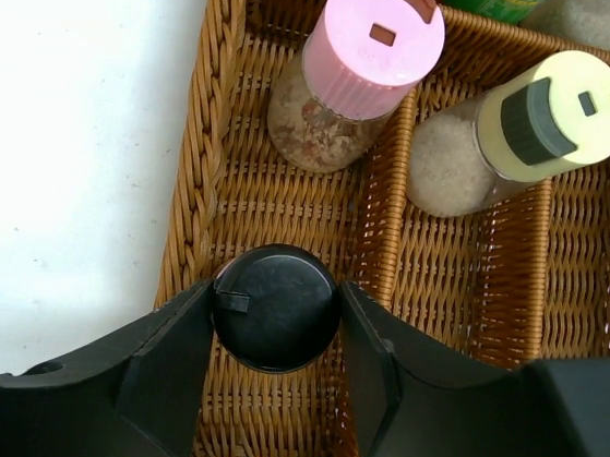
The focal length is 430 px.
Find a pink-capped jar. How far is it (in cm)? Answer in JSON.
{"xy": [375, 41], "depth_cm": 15.4}
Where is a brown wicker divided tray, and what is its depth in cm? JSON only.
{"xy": [518, 281], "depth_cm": 23.6}
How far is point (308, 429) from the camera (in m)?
0.249
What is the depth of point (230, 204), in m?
0.246
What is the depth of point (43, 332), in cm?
23.4
